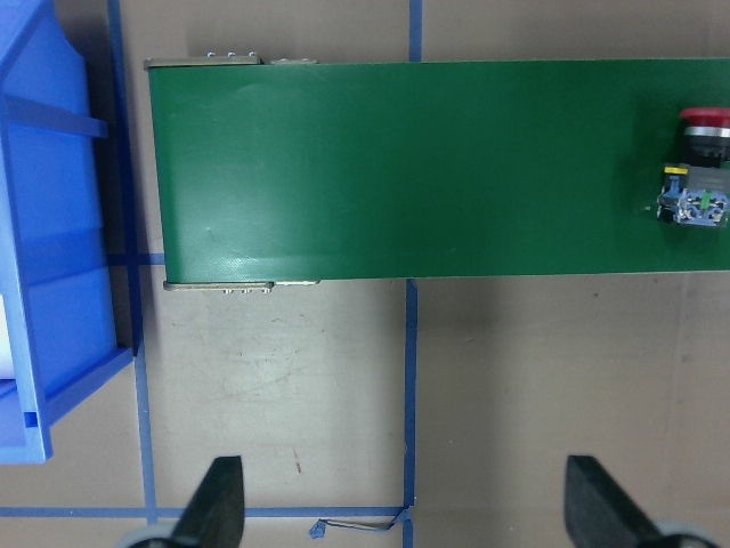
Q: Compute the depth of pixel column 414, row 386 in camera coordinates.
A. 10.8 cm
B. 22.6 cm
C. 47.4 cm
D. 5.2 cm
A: C. 47.4 cm
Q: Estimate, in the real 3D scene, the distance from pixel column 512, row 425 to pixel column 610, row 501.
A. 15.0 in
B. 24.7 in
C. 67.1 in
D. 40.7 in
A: A. 15.0 in
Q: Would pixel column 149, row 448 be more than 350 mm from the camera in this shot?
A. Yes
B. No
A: A. Yes
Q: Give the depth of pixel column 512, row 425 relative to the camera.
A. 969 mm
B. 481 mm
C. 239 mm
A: B. 481 mm
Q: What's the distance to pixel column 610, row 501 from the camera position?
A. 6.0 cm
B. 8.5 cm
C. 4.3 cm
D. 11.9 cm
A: D. 11.9 cm
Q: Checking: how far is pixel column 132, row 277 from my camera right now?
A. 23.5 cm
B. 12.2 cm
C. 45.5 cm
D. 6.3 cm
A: C. 45.5 cm
